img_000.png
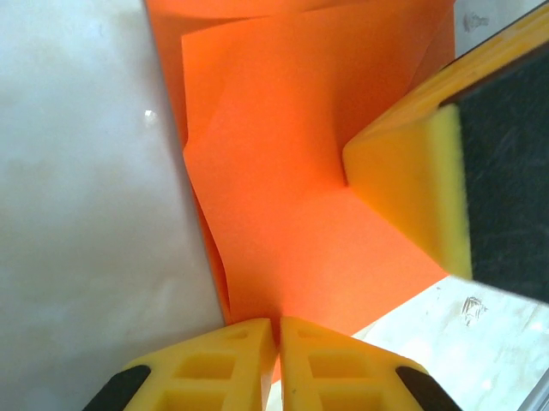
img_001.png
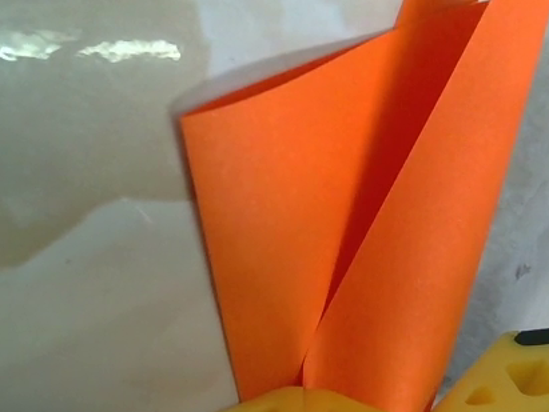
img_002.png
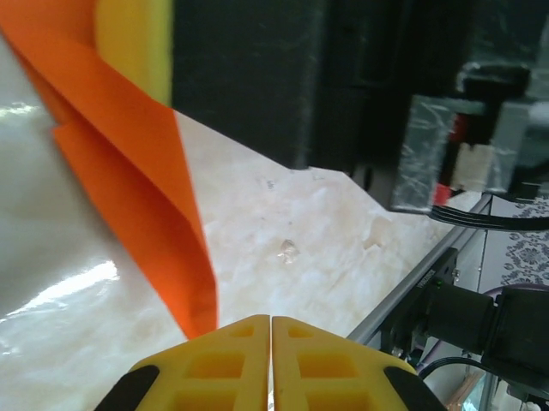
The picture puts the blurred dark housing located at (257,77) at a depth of 6.9 cm.
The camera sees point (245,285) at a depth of 17.1 cm.
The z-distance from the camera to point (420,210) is 6.4 cm.
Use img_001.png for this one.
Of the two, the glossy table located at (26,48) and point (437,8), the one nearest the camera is the glossy table located at (26,48).
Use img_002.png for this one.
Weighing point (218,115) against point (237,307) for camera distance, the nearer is point (218,115).
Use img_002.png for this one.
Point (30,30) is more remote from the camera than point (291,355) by 2.2 cm.
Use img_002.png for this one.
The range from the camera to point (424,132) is 6.2 cm.
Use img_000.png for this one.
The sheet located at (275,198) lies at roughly 8.7 cm from the camera.
